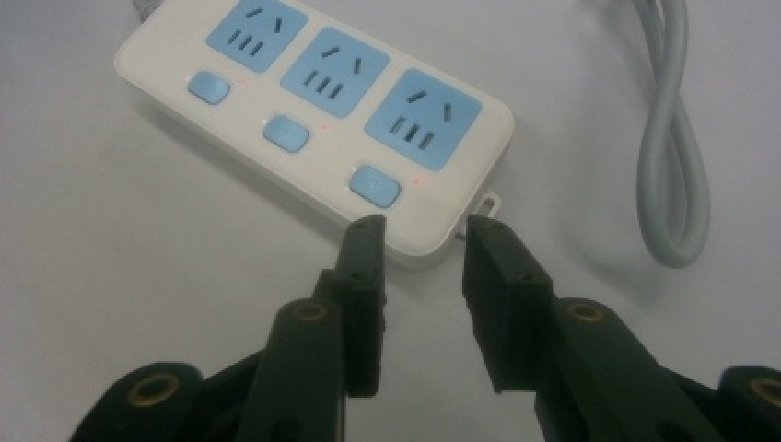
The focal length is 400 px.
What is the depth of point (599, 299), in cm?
15.8
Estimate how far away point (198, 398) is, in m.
0.06
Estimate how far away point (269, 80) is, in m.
0.16
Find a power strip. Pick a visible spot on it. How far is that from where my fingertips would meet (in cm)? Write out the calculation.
Where the fingertips would meet: at (421, 244), depth ≈ 11.2 cm
Power strip: at (314, 118), depth ≈ 15.7 cm
Forward = object depth - fingertip depth = 15.7 - 11.2 = 4.5 cm
Right of the fingertips ≈ -3.8 cm
Down from the fingertips ≈ -4.7 cm
Distance = √(forward² + right² + down²) = √(4.5² + (-3.8)² + (-4.7)²) = 7.5 cm
